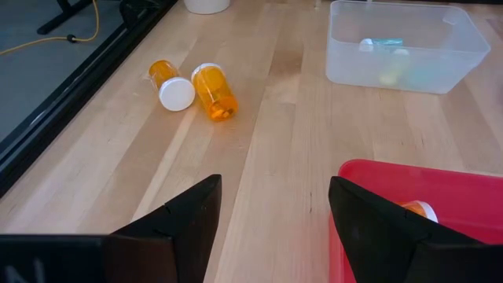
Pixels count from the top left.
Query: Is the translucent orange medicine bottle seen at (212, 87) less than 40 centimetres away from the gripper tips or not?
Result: yes
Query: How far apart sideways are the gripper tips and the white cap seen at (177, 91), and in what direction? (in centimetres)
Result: left: 10.7 centimetres
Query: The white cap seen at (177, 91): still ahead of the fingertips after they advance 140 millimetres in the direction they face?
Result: yes
